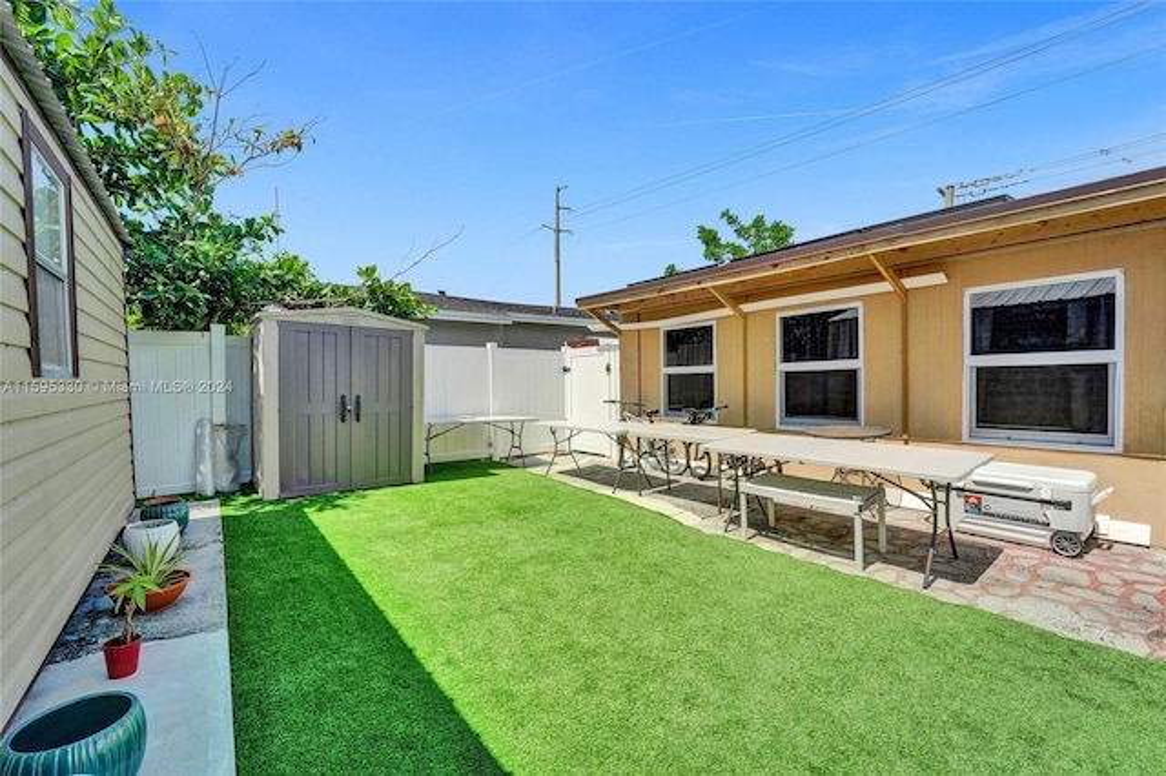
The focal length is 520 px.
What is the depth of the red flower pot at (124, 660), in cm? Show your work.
Edge pixels: (120, 636), (120, 679)
True size ≈ 18.4 cm
Apparent size = 679 − 636 = 43 px
Distance = focal length × true size ÷ apparent size = 520 × 18.4 ÷ 43 = 222.5 cm
